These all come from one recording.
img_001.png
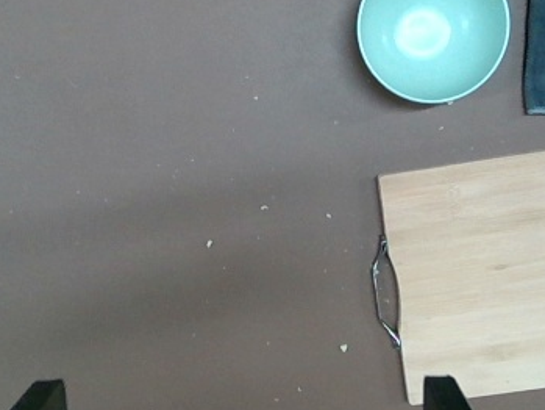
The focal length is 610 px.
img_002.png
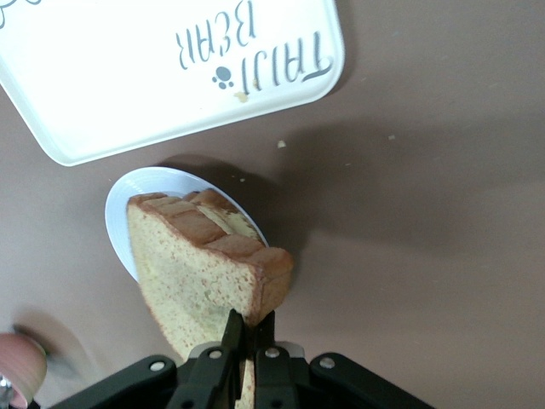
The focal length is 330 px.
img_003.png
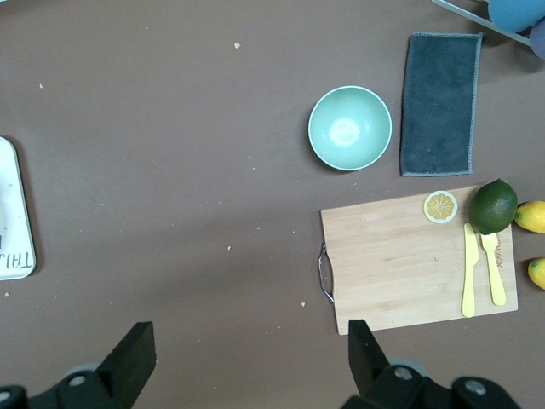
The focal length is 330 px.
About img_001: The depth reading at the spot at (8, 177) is 608 millimetres.
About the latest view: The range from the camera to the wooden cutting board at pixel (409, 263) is 588 millimetres.
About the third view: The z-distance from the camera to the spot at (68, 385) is 100 millimetres.
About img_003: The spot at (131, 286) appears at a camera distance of 616 millimetres.
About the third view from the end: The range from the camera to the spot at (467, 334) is 602 millimetres.
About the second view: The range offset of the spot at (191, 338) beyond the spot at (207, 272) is 29 millimetres.
